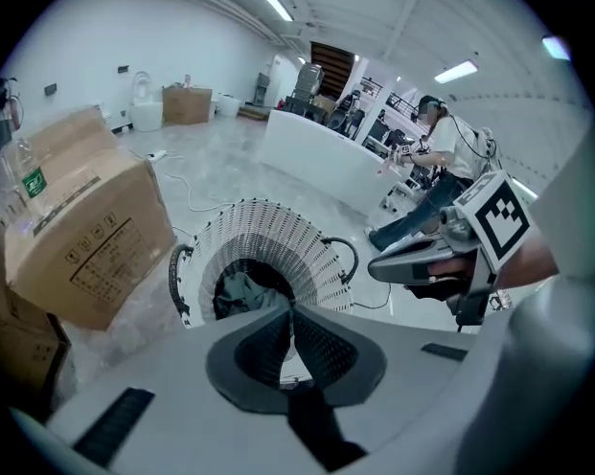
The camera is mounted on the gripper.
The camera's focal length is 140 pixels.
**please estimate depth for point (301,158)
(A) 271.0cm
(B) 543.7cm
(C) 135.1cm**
(C)

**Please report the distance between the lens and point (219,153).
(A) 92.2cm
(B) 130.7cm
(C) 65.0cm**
(B)

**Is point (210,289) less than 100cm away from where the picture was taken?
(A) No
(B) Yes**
(B)

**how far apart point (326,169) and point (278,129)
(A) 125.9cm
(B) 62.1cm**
(B)

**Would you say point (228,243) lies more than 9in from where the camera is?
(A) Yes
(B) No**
(A)

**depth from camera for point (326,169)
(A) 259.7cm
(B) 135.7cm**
(B)

